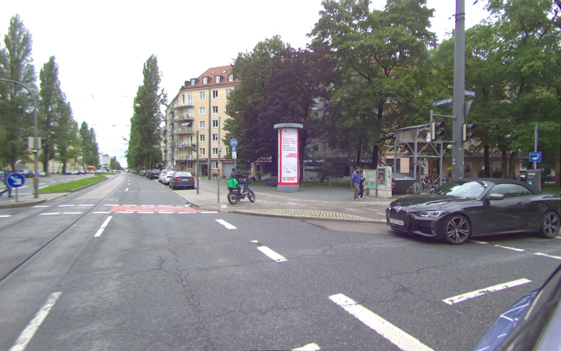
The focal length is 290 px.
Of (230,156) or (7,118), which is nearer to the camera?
(230,156)

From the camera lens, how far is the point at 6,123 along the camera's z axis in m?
51.7

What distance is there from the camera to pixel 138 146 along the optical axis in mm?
63226

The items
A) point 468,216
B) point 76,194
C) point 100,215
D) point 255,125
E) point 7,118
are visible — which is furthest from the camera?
point 7,118

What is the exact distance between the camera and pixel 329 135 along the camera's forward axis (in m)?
29.3

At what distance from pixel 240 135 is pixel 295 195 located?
37.0 ft

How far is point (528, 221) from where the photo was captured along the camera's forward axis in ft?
21.9

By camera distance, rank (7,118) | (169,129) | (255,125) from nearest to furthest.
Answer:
1. (255,125)
2. (7,118)
3. (169,129)

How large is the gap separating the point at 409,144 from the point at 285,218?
13563 millimetres

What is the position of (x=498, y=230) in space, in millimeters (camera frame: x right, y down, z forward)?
(4931, 1238, 6443)

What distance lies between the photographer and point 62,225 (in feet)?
24.6

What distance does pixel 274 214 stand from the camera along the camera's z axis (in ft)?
32.6

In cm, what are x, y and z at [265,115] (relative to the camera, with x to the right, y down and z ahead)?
(-85, -411, 2193)

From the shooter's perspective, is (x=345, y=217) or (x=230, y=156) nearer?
(x=345, y=217)

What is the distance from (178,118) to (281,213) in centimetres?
5610

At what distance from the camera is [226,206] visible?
39.8ft

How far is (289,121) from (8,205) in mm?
16857

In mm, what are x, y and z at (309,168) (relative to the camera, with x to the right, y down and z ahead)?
(5877, -689, 52033)

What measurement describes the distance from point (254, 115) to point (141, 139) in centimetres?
4837

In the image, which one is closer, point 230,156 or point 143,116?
point 230,156

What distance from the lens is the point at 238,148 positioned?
2523 cm

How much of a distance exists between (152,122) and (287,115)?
5009cm

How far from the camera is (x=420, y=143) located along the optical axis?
1850 centimetres
